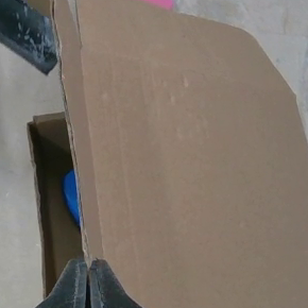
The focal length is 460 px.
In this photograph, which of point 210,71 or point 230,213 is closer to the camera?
point 230,213

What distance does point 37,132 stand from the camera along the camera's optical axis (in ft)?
1.139

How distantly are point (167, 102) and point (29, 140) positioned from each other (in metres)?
0.151

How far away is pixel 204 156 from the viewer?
0.788 ft

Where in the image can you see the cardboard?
(136, 243)

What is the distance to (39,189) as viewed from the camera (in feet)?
1.130

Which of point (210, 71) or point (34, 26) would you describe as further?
point (210, 71)

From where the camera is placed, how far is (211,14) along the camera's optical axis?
0.424 meters

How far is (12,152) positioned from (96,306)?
0.929 ft

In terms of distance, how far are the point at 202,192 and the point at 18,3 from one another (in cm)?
13.4

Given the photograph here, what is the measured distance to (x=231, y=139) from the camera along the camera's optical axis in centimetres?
26.1

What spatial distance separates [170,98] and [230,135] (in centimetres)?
4.5

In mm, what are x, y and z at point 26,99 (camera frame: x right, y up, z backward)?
(-106, 45, -375)

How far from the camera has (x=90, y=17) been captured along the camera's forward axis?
0.220m

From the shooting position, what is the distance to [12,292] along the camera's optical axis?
1.076 ft

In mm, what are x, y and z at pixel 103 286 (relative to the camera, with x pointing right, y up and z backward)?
(-13, -33, -113)

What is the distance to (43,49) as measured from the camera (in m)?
0.239
